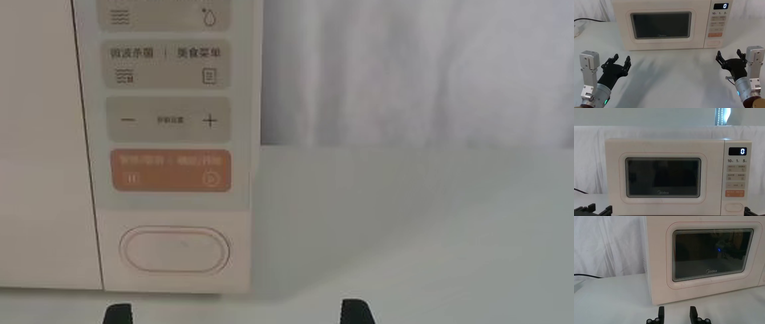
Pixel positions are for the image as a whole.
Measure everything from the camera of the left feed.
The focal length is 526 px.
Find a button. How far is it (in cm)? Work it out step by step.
Pixel: (174, 250)
Endpoints: (120, 251), (230, 251)
Apparent size = 230 - 120 = 110 px
Real size ≈ 5.8 cm
Depth = focal length * real size / apparent size = 526 * 5.8 / 110 = 27.7 cm
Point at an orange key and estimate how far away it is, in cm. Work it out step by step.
Pixel: (170, 175)
Endpoints: (112, 169), (230, 169)
Apparent size = 230 - 112 = 118 px
Real size ≈ 5.8 cm
Depth = focal length * real size / apparent size = 526 * 5.8 / 118 = 25.9 cm
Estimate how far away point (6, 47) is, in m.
0.238
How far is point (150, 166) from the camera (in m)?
0.256
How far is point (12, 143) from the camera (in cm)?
25.6
